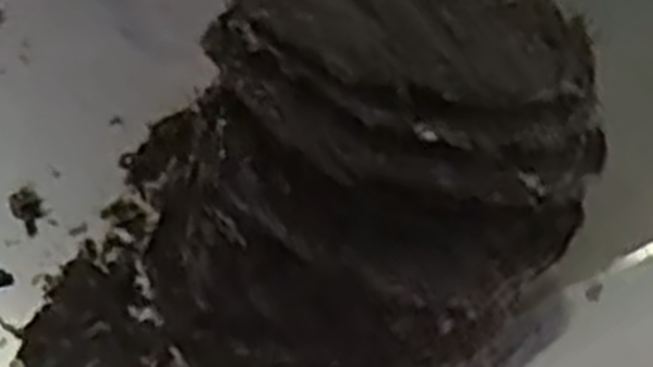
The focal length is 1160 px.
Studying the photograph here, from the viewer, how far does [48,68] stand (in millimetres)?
747

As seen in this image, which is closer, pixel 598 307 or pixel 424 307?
pixel 424 307

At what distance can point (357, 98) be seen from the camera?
521 millimetres

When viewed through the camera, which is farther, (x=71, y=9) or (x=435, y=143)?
(x=71, y=9)

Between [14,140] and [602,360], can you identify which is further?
[14,140]

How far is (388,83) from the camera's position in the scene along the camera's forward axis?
0.51m

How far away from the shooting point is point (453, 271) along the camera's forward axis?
552mm

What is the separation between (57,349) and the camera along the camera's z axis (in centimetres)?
58.8

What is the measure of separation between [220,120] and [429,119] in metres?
0.14

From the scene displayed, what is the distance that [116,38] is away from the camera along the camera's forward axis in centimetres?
77.4

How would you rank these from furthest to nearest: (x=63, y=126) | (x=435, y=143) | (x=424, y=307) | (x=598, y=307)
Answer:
(x=63, y=126), (x=598, y=307), (x=424, y=307), (x=435, y=143)

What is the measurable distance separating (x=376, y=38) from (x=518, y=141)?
0.08 m

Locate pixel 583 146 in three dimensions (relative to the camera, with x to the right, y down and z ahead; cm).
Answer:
(12.4, -1.8, 57.3)

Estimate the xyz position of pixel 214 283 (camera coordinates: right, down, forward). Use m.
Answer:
(-0.056, 0.050, 0.579)

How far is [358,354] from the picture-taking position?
563mm

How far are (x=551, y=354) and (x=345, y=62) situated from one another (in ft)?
0.67

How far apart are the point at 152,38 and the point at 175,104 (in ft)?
0.25

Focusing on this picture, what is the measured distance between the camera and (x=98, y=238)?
0.64 meters

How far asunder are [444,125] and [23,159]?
0.950ft

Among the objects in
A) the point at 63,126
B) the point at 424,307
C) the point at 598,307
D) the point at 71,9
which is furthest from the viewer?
the point at 71,9

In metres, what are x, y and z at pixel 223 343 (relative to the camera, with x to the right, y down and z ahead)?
(-0.051, 0.079, 0.573)

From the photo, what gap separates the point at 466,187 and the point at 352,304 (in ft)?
0.26

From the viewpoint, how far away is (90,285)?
61.7 centimetres
